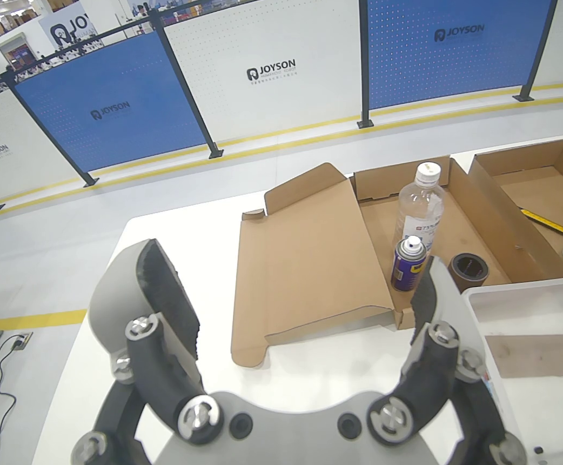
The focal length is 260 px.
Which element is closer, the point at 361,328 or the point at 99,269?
the point at 361,328

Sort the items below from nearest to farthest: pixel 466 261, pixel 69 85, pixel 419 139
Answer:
1. pixel 466 261
2. pixel 419 139
3. pixel 69 85

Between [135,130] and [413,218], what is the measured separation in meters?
2.87

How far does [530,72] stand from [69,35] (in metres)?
3.96

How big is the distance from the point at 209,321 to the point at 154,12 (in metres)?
2.44

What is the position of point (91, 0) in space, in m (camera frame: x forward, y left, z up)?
(1.951, 1.467, 1.789)

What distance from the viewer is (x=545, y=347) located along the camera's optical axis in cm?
31.7

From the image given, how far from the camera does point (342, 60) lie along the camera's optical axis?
2.10 m

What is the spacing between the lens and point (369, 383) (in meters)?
0.35

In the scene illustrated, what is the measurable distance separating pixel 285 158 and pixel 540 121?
207.7 centimetres

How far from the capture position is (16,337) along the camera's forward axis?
158.3cm

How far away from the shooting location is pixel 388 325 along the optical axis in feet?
1.29

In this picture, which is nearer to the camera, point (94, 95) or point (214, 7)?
point (214, 7)

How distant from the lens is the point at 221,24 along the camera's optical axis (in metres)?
1.95

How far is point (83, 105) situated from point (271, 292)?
2.89 meters

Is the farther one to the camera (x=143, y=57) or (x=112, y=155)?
(x=112, y=155)

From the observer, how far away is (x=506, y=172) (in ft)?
1.77

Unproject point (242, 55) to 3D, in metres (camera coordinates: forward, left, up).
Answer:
(2.096, 0.310, 1.417)

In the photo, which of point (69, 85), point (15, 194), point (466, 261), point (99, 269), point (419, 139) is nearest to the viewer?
point (466, 261)

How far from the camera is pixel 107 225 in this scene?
2.23m

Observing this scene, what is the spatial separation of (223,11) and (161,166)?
147.7cm

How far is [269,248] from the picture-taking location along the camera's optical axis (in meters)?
0.55

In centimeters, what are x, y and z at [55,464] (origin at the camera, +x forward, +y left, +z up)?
(36.6, 36.0, -36.4)
